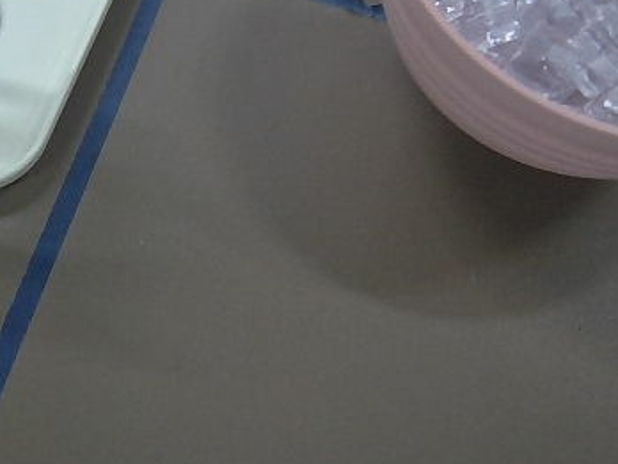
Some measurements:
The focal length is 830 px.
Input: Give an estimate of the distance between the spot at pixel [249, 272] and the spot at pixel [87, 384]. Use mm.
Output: about 80 mm
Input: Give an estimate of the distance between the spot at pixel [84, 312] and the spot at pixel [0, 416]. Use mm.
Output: about 51 mm
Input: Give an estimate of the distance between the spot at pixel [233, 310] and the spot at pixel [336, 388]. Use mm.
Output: about 52 mm
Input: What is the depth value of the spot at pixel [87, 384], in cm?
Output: about 32.3 cm
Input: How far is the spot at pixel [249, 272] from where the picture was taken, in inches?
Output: about 13.8 in
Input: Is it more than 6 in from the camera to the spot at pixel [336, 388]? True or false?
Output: true
